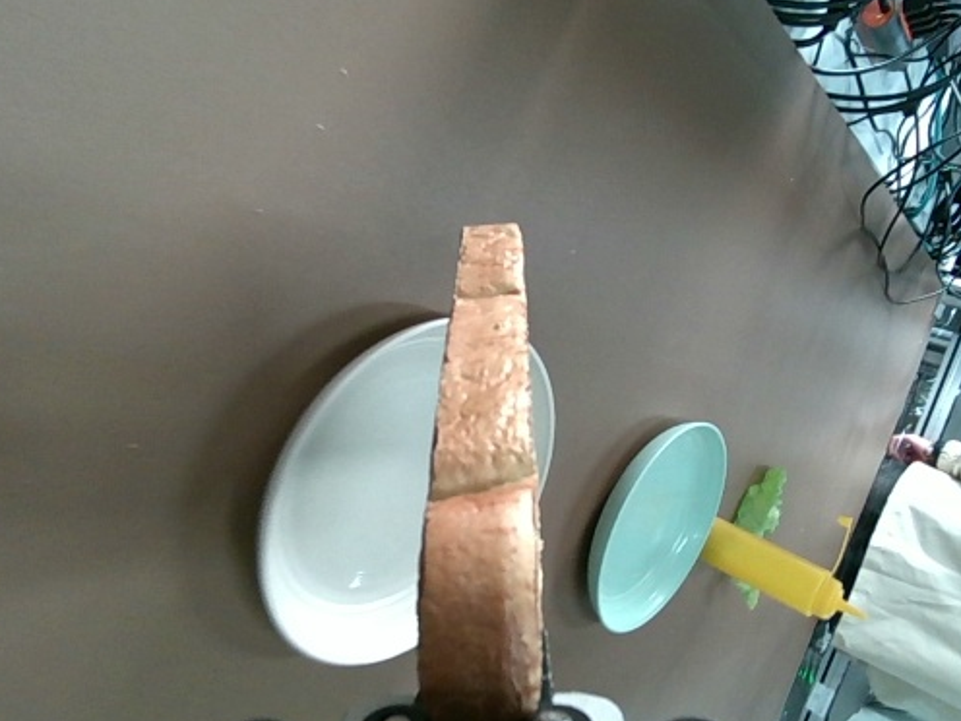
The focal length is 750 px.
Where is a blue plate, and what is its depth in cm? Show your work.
Position in the image: (659, 512)
Edge pixels: (604, 624), (705, 423)
Apparent size = sqrt((705 - 604)**2 + (624 - 423)**2) = 225 px
Physical size ~ 19.2 cm
Depth = focal length * physical size / apparent size = 750 * 19.2 / 225 = 64.0 cm
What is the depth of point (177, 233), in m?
0.280
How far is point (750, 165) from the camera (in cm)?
61.0
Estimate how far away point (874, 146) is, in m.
0.812
